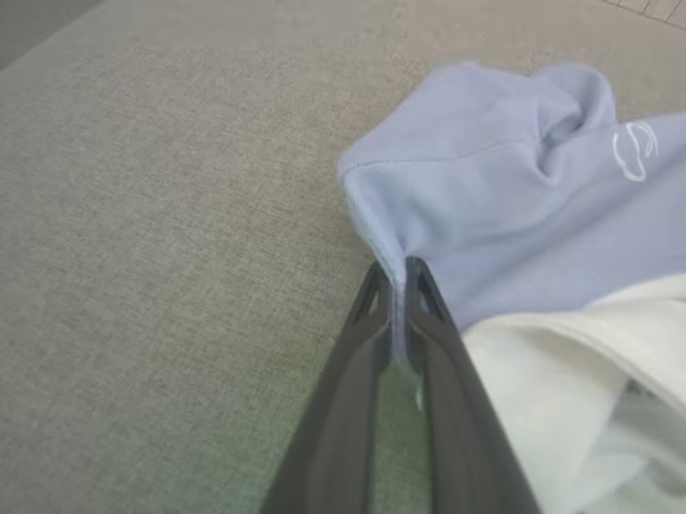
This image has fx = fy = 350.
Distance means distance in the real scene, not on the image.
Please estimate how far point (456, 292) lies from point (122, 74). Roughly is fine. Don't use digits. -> twenty-one centimetres
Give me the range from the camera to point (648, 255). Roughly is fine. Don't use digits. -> twelve centimetres
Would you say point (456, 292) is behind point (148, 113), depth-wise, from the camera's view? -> no
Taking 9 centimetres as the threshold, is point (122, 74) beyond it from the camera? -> yes
